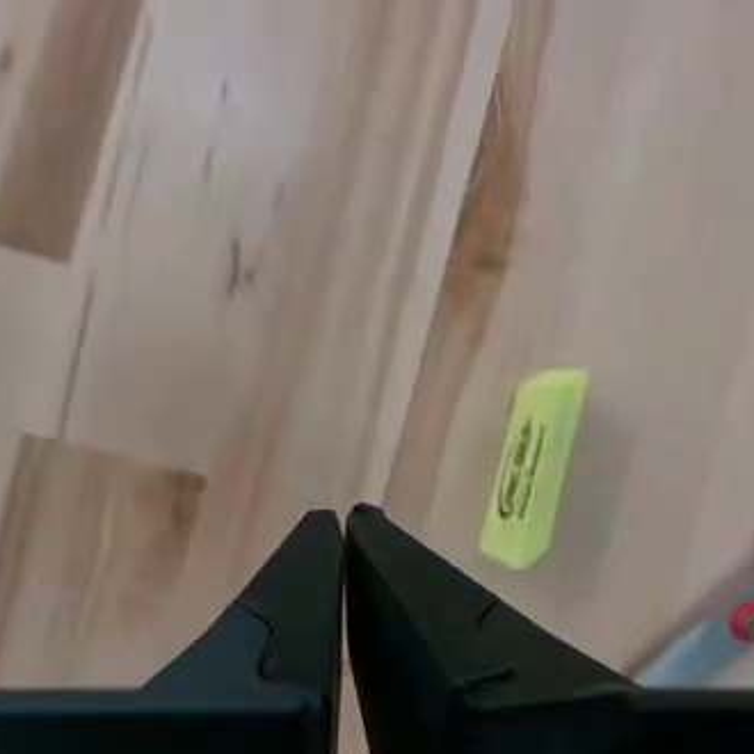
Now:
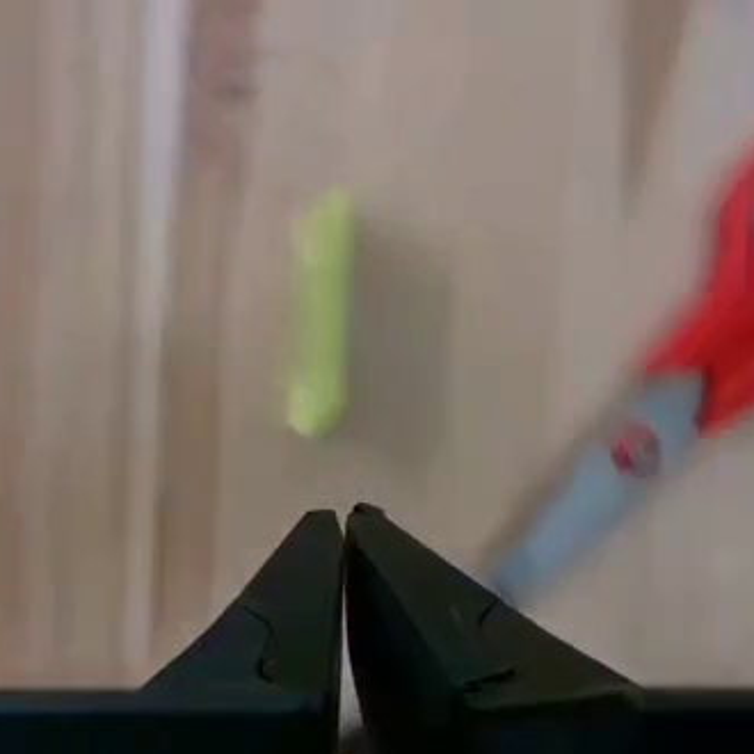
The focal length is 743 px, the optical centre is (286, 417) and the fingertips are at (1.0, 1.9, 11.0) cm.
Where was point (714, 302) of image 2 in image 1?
out of view
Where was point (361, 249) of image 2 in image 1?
[584, 403]
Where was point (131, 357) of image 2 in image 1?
[365, 468]
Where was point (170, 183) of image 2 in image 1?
[425, 326]
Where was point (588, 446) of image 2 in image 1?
[711, 608]
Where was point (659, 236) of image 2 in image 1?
out of view
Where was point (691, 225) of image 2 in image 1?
out of view
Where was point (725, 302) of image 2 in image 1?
out of view
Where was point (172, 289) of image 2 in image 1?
[409, 412]
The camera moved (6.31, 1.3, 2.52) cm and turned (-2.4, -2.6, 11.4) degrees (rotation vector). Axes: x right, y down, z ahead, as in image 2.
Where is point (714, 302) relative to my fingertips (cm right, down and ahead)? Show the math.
In image 1: out of view, so can't triangulate
Depth by eye ≈ 17.1 cm
Right of the camera ≈ 10.0 cm
Down from the camera ≈ -2.7 cm
From the fingertips = (right, down, depth) - fingertips = (10.0, -2.7, 17.1) - (1.0, 1.9, 11.0) = (9.0, -4.6, 6.1) cm
Between the fingers? no
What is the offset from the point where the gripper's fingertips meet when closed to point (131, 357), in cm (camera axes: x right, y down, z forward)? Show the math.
In image 1: (365, 468)
Lens distortion: small
Corrected for the turn = (365, 468) rotated by (2.4, 2.6, -11.4) degrees = (404, 417)
Disparity in x = 404 - 131 = 273 px
Pixels from centre = 404 - 286 = 118 px
Depth = (focal length · move right - pixels from centre · move ahead) / disparity = (743 · 6.31 - 118 · 2.52) / 273 = (4688.33 - 297.36) / 273 = 4390.97 / 273 = 16.1 cm
Right of the camera = (x - centre x) · depth / focal length = (131 - 286) · 16.1 / 743 = -3.4 cm
Down from the camera = (y - centre y) · depth / focal length = (357 - 417) · 16.1 / 743 = -1.3 cm
From the fingertips = (right, down, depth) - fingertips = (-3.4, -1.3, 16.1) - (1.0, 1.9, 11.0) = (-4.4, -3.2, 5.1) cm
Between the fingers? no
